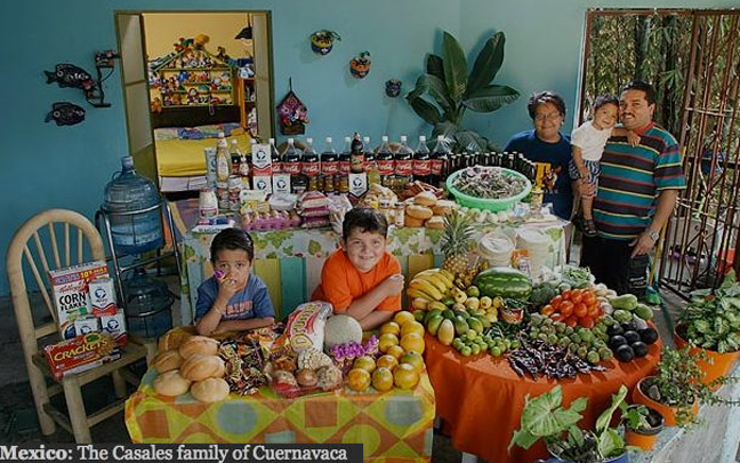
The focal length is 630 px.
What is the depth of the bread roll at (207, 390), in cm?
254.9
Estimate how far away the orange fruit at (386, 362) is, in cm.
275.1
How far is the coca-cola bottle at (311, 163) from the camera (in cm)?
428.9
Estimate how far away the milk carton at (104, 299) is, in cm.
362.1
